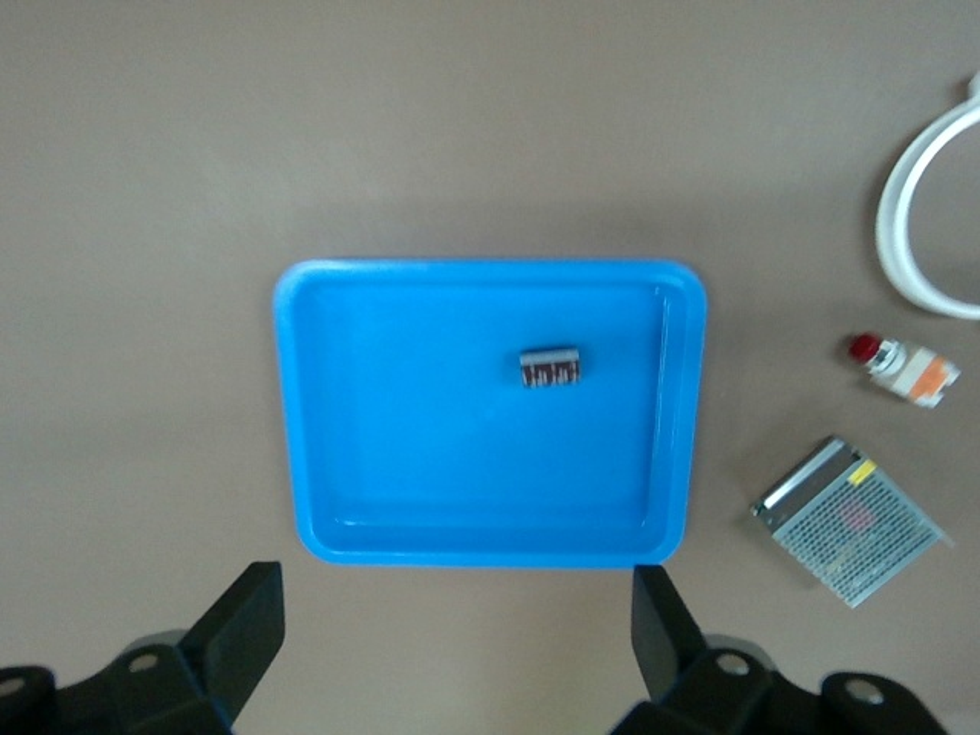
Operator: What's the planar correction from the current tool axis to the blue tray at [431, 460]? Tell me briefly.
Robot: Shift 1.8 inches left and 1.8 inches down.
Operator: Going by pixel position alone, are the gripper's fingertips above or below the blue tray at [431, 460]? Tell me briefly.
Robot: The gripper's fingertips appear below the blue tray at [431, 460] in the picture.
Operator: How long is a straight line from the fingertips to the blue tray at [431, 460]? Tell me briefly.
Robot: Roughly 14.3 inches.
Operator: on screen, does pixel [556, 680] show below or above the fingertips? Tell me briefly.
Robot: Pixel [556, 680] appears below the fingertips in the 2D image.
